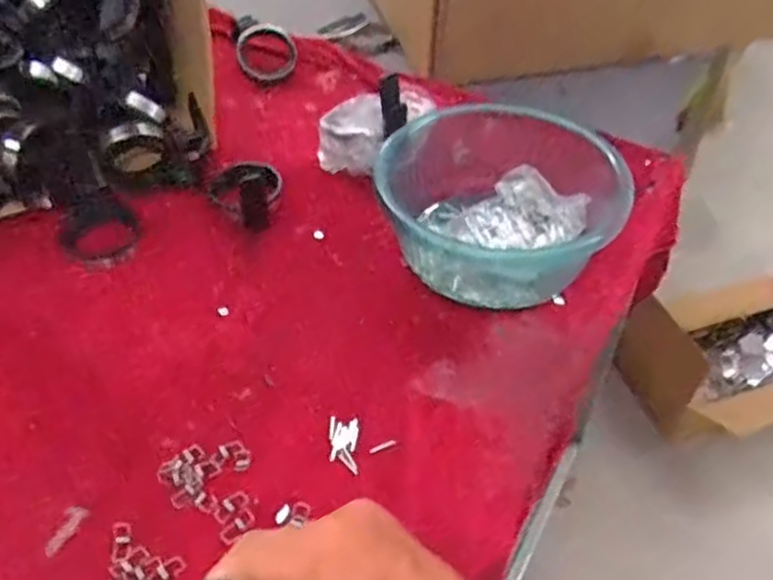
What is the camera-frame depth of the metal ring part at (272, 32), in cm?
82.1
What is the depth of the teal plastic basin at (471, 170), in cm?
61.6
